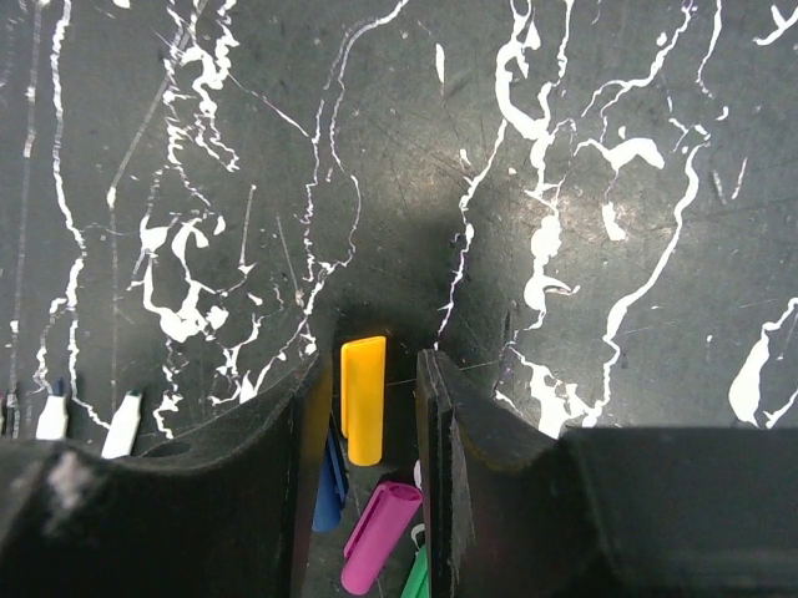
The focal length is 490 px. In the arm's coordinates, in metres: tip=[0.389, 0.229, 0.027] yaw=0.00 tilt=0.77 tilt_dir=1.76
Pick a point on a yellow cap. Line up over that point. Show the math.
Yellow cap: at (363, 396)
Going straight down, the gripper lands at: (374, 357)
Offset right in the picture ≈ -0.003 m
Offset up in the picture ≈ -0.012 m
Picture right, in the arm's axes = (cos(yaw), sin(yaw)) = (cos(0.00), sin(0.00)) = (1.000, 0.000)
Picture up, in the arm's axes = (-sin(yaw), cos(yaw)) = (0.000, 1.000)
Move = offset right × picture right + offset up × picture up = -0.003 × (1.000, 0.000) + (-0.012) × (0.000, 1.000) = (-0.003, -0.012) m
New position = tip + move = (0.389, 0.229) + (-0.003, -0.012) = (0.386, 0.217) m
Length of the move = √((-0.003)² + (-0.012)²) = 0.012 m
Lined up before moving (within 0.02 m)? 0.012 < 0.02, so yes
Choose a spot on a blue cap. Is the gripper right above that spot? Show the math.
Blue cap: at (331, 479)
Going straight down, the gripper lands at: (374, 357)
Offset right in the picture ≈ -0.015 m
Offset up in the picture ≈ -0.043 m
Picture right, in the arm's axes = (cos(yaw), sin(yaw)) = (cos(0.00), sin(0.00)) = (1.000, 0.000)
Picture up, in the arm's axes = (-sin(yaw), cos(yaw)) = (0.000, 1.000)
Move = offset right × picture right + offset up × picture up = -0.015 × (1.000, 0.000) + (-0.043) × (0.000, 1.000) = (-0.015, -0.043) m
New position = tip + move = (0.389, 0.229) + (-0.015, -0.043) = (0.374, 0.186) m
Length of the move = √((-0.015)² + (-0.043)²) = 0.046 m
Lined up (within 0.02 m)? 0.046 ≥ 0.02, so no
